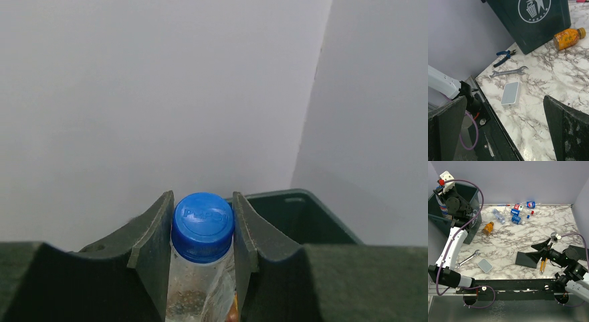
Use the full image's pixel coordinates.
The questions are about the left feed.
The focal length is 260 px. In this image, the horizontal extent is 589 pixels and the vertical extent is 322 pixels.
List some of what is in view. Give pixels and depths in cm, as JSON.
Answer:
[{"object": "bin", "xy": [301, 204], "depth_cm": 47.2}]

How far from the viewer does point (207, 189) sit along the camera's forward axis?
1.524 ft

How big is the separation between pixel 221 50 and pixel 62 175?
0.257 meters

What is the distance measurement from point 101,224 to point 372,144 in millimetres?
473

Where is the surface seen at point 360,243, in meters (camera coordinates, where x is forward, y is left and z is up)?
(0.371, -0.205, -0.112)

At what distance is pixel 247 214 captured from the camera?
0.107 m

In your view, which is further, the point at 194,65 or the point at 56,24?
the point at 194,65

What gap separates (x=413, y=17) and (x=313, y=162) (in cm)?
30.5

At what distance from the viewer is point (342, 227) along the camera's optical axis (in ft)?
1.304

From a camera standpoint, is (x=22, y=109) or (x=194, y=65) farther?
(x=194, y=65)

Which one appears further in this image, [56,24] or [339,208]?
[339,208]

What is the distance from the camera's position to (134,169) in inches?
14.00

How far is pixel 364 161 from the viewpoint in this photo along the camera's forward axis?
0.495 m

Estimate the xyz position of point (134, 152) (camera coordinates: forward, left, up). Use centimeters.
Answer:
(34.3, 10.8, 1.6)

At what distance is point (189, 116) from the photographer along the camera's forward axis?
1.222 feet

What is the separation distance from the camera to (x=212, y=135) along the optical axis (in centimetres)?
41.5

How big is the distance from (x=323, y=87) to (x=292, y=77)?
8.3 centimetres

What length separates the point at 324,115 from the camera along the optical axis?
0.533 meters
